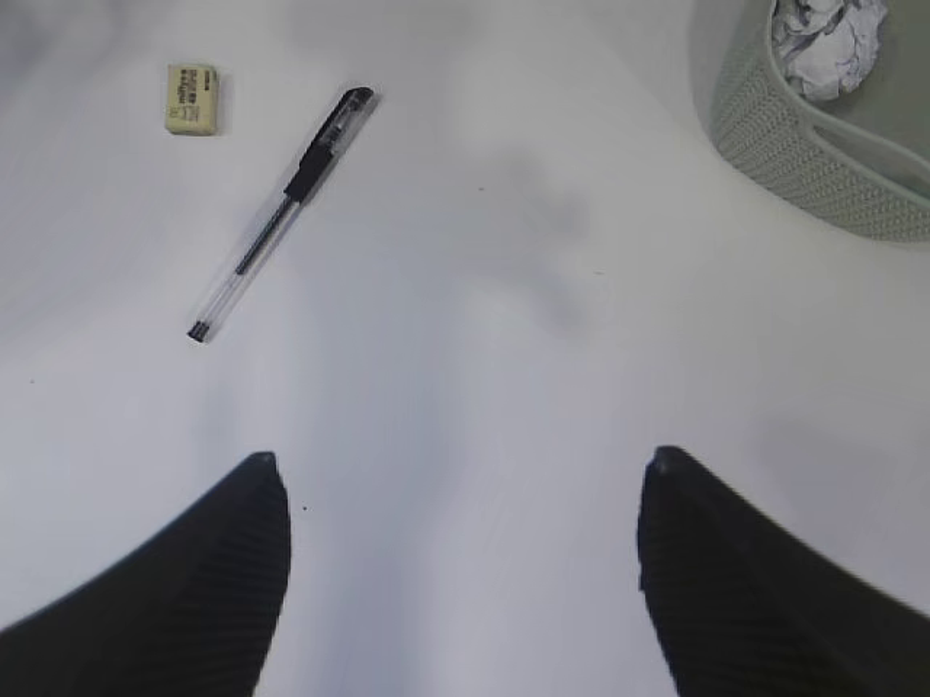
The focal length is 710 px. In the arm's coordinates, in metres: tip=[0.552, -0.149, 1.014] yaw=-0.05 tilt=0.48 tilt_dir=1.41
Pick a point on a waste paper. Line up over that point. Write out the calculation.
Waste paper: pixel (827, 35)
Where the gripper would land: (425, 394)
Gap right in the image ≈ 0.188 m
Gap up in the image ≈ 0.169 m
Image right, in the arm's axes = (cos(yaw), sin(yaw)) = (cos(-0.05), sin(-0.05)) = (0.999, -0.050)
Image up, in the arm's axes = (-sin(yaw), cos(yaw)) = (0.050, 0.999)
Move = gap right × image right + gap up × image up = 0.188 × (0.999, -0.050) + 0.169 × (0.050, 0.999) = (0.196, 0.159) m
New position = tip + move = (0.552, -0.149) + (0.196, 0.159) = (0.748, 0.010) m
Length of the move = √(0.196² + 0.159²) = 0.252 m
Already lined up (within 0.02 m)? 0.252 ≥ 0.02, so no
